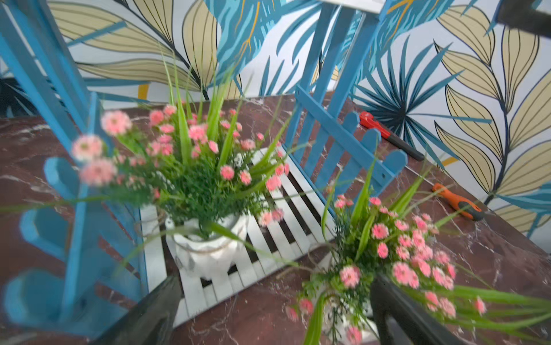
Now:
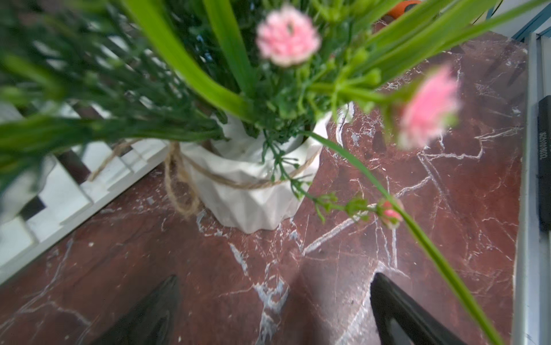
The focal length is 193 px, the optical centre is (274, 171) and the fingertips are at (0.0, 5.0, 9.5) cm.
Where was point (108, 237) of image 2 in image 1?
[255, 302]
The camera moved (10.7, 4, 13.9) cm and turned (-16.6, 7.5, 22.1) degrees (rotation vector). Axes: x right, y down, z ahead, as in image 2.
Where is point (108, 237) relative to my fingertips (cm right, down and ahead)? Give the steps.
In image 1: (255, 302)
Lens distortion: small
Without the rotation = (255, 302) rotated by (16.6, -7.5, -22.1) degrees = (269, 236)
Parallax in x = 269 - 108 = 161 px
Pixels from centre = 269 - 274 = -5 px
Depth = (focal length · move right - pixels from centre · move ahead) / parallax = (193 · 10.7 - (-5) · 13.9) / 161 = (2065.1 - (-69.5)) / 161 = 2134.6 / 161 = 13.3 cm
Right of the camera ≈ -11.5 cm
Down from the camera ≈ 4.3 cm
Offset = (right, down, depth) - fingertips = (-11.5, 4.3, 13.3) - (0.0, 5.0, 9.5) = (-11.5, -0.7, 3.8) cm
Between the fingers? no
